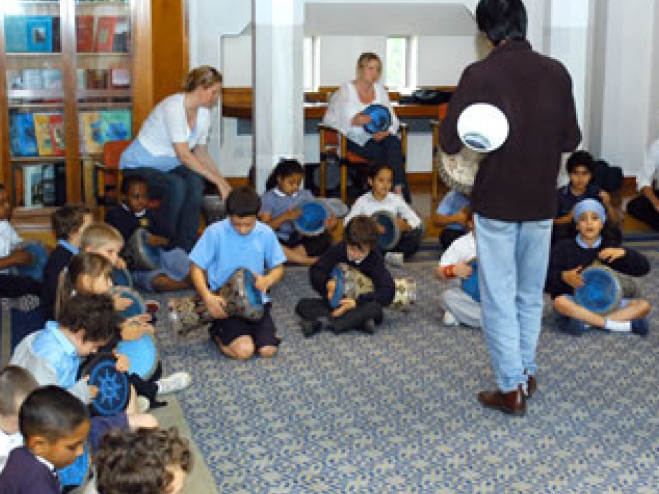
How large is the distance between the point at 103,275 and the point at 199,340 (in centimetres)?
140

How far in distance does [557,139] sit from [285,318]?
7.48ft

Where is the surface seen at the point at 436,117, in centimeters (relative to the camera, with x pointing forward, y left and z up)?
(1088, -106, 128)

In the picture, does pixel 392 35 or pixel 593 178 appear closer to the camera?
pixel 593 178

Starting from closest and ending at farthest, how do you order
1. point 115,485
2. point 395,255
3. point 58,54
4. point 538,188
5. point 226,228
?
point 115,485 < point 538,188 < point 226,228 < point 395,255 < point 58,54

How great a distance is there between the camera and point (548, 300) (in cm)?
643

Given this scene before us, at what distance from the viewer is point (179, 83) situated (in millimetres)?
9326

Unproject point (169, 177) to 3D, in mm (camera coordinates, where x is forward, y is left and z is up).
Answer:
(7205, 1043, 455)

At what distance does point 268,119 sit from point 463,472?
479 cm

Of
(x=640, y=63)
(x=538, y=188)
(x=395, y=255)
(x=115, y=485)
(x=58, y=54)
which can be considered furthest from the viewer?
(x=640, y=63)

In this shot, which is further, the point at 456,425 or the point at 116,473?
the point at 456,425

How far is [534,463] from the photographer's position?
13.2ft

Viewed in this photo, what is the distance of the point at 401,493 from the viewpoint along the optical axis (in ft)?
12.4

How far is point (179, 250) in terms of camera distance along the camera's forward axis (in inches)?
273

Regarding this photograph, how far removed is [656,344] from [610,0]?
18.3ft

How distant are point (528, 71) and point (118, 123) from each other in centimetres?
542

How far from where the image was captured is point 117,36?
350 inches

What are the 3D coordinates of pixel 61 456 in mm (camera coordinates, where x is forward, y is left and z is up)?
(2950, 715, -558)

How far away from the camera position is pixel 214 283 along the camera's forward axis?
5560 mm

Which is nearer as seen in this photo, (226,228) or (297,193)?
(226,228)

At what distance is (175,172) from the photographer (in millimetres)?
7317

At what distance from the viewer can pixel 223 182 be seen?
22.9ft

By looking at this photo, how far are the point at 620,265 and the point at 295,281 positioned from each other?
84.7 inches
